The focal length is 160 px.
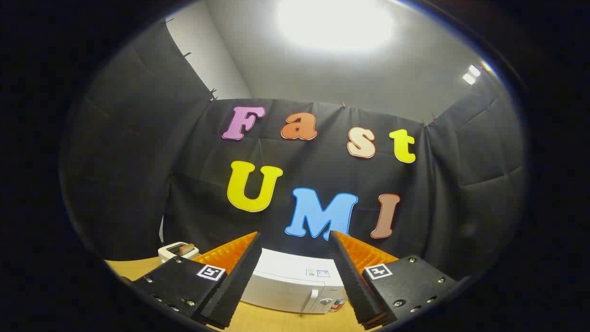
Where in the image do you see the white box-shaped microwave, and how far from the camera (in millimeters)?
[292, 282], 352 millimeters

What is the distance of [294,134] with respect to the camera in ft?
2.96

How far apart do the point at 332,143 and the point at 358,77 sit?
4.707ft

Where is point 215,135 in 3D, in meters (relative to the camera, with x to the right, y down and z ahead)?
(-0.538, -0.238, 0.948)

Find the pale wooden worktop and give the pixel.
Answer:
[144, 268]

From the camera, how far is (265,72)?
1.78 metres

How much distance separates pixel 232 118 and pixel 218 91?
0.92 meters

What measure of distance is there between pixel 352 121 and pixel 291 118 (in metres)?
0.39

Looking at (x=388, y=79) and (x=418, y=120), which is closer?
(x=418, y=120)

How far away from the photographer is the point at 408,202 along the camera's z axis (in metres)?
0.68

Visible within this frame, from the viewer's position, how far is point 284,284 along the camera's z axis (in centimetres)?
34.2

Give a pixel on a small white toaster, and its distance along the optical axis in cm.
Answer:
(178, 251), 40.8 cm

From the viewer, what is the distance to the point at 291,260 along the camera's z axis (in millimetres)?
561

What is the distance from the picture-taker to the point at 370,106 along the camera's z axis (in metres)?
1.90

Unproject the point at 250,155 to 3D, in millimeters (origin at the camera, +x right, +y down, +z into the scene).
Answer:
(-257, -67, 875)

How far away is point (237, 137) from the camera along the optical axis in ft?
3.05

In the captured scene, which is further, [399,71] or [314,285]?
[399,71]

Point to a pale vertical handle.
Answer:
(312, 300)

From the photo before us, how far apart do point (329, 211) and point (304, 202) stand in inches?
5.26

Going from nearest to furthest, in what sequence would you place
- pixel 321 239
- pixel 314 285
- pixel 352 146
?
pixel 314 285
pixel 321 239
pixel 352 146

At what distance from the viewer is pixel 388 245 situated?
0.62 metres
